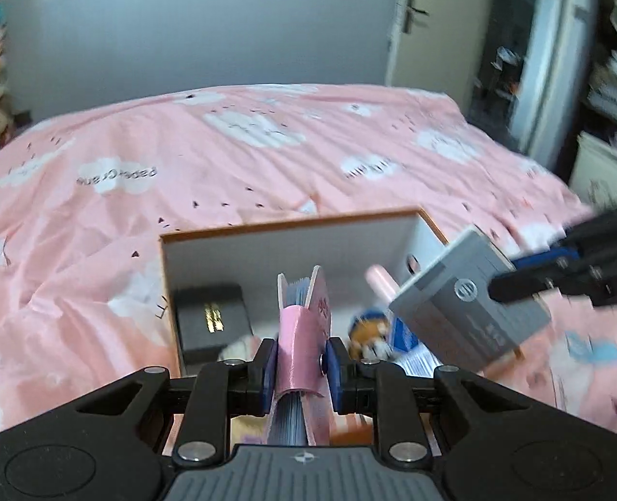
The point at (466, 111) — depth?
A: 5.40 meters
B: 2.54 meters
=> B
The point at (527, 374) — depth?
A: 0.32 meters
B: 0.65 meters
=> A
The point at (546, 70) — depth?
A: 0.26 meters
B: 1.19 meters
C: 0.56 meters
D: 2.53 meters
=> D
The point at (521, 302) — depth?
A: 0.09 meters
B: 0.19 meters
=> B
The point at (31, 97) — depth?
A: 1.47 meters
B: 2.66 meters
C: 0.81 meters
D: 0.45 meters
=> A
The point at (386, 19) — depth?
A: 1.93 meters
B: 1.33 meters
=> A
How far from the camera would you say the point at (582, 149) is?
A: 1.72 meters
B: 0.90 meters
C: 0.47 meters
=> A
